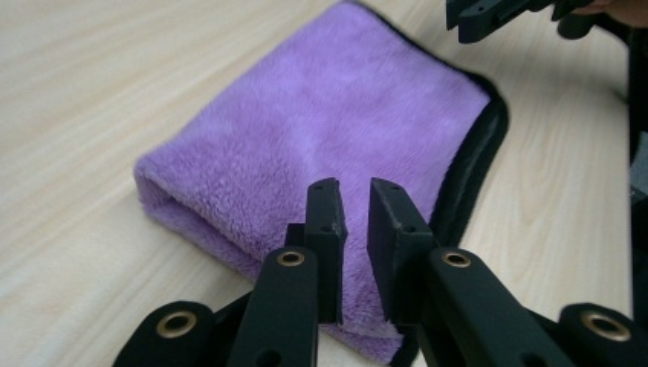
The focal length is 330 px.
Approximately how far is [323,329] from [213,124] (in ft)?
0.373

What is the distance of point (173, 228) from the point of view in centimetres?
15.8

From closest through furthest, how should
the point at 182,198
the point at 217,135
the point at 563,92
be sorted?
the point at 182,198 → the point at 217,135 → the point at 563,92

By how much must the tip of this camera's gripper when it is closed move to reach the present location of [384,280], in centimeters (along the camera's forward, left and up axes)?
(-2.9, -0.6, -1.7)

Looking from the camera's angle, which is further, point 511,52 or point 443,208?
point 511,52

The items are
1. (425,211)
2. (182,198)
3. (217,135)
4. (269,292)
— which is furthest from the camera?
(425,211)

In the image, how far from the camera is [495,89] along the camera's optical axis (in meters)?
0.274

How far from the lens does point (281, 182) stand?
0.166 metres

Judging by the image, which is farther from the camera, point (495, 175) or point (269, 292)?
point (495, 175)

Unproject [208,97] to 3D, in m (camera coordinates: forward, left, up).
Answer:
(0.211, 0.074, 0.055)

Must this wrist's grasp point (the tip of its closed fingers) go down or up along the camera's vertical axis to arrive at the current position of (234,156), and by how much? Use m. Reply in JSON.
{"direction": "up", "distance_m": 0.021}

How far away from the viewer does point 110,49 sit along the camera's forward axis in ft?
0.706

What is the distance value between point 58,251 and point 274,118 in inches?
4.66

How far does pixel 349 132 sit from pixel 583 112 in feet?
0.773

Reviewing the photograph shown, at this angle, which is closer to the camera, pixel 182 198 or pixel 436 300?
pixel 436 300

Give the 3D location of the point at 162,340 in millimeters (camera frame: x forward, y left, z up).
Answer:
(54, 27, -26)

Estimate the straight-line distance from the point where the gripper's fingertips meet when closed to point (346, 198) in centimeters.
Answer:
6.8

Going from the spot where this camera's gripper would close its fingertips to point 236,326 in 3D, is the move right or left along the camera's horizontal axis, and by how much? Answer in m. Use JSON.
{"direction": "left", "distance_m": 0.027}

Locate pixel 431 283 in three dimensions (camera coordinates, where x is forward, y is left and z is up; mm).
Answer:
(70, -23, -21)

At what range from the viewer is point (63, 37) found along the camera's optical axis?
212 millimetres

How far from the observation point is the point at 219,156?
162 millimetres

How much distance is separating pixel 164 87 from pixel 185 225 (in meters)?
0.100

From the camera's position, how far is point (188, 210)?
16.0 centimetres

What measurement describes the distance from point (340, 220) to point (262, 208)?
0.078m

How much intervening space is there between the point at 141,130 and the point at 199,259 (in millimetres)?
85

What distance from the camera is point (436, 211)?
191 mm

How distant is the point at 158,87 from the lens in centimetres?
20.6
